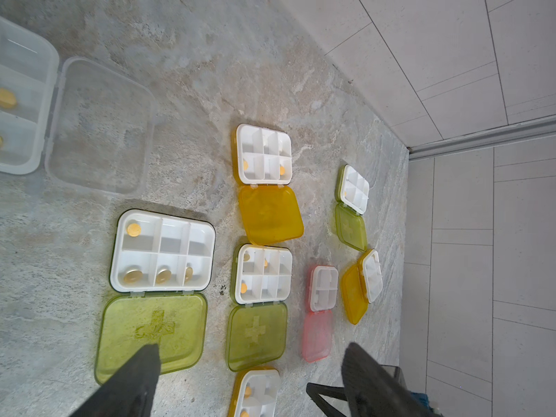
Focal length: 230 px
What's the depth of the point at 441,361 in this frame? Tell me briefly.
Roughly 63.0 centimetres from the viewpoint.
What's the depth of the pillboxes at 161,248 in this frame? Tell me briefly.
Roughly 20.7 centimetres from the viewpoint.
What's the depth of the point at 280,347 in this frame? Tell me briefly.
Roughly 31.9 centimetres from the viewpoint.
